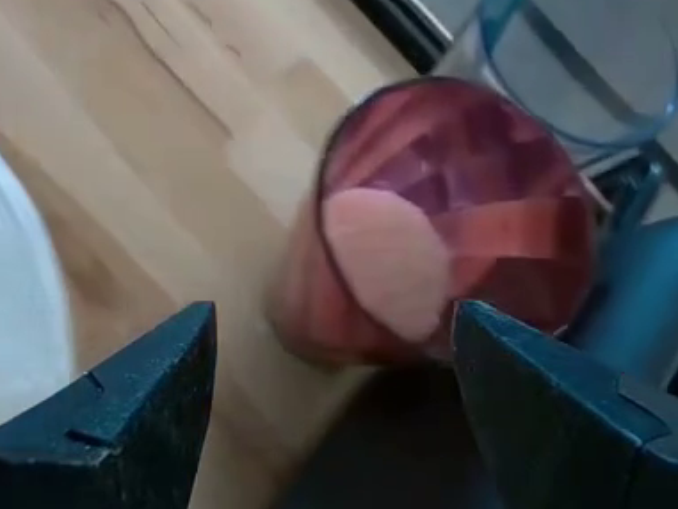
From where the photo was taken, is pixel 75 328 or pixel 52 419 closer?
pixel 52 419

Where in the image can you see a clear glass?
(582, 40)

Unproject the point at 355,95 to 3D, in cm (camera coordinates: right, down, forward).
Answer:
(0.9, -9.9, 35.9)

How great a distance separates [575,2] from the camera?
0.768 feet

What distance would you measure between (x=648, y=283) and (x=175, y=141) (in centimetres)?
23.9

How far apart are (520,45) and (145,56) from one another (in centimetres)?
21.0

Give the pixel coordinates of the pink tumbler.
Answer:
(442, 237)

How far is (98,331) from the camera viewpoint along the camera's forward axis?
27.8 centimetres

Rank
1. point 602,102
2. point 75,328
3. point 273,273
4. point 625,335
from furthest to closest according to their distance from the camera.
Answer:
point 273,273 → point 75,328 → point 602,102 → point 625,335

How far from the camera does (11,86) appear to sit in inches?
11.67

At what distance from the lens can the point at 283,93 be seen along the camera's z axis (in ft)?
1.13

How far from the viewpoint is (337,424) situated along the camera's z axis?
0.986 ft

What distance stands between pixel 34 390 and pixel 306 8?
0.27 m

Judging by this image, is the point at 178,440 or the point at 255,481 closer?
the point at 178,440

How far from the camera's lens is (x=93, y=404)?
0.213 feet

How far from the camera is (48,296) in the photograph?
272mm

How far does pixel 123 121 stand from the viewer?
12.21 inches

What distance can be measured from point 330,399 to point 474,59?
178 millimetres

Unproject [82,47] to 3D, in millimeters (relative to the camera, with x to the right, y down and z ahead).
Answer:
(-145, -117, 315)
